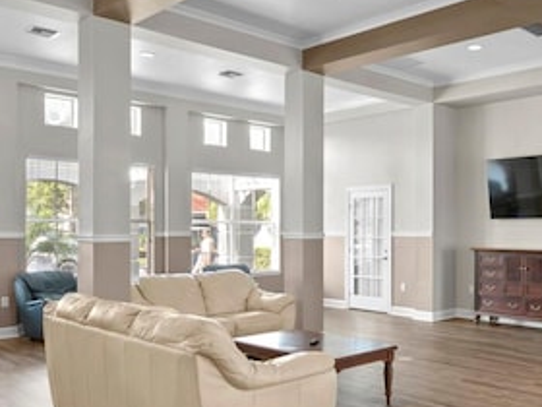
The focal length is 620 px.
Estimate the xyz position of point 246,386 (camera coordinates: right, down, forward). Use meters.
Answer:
(-0.11, 0.94, 3.25)

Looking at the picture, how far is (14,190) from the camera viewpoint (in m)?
8.37

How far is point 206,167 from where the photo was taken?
33.1ft

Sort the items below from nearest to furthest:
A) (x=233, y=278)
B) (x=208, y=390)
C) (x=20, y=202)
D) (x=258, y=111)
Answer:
(x=208, y=390)
(x=233, y=278)
(x=20, y=202)
(x=258, y=111)

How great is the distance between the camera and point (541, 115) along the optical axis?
783cm

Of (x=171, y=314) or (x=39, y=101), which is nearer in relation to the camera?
(x=171, y=314)

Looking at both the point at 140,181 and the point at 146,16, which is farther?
the point at 140,181

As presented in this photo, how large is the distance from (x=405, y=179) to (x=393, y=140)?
2.21ft

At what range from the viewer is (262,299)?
6.75m

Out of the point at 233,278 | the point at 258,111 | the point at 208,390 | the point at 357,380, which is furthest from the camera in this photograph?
the point at 258,111

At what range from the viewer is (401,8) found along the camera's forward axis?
226 inches

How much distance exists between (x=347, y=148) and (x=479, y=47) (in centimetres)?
383

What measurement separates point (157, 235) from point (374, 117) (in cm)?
375

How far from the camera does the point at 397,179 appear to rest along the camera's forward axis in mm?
9382

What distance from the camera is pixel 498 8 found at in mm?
4889

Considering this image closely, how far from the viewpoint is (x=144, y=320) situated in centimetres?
370

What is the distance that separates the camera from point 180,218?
9.67 metres

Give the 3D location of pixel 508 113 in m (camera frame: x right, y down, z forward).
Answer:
(3.31, -1.27, 8.25)

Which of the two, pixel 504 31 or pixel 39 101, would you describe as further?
pixel 39 101

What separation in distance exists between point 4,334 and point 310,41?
5.05 metres

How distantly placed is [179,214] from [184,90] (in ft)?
5.91

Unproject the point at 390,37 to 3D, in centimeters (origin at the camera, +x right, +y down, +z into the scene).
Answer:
(117, -161, 599)

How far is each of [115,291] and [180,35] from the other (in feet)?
7.87
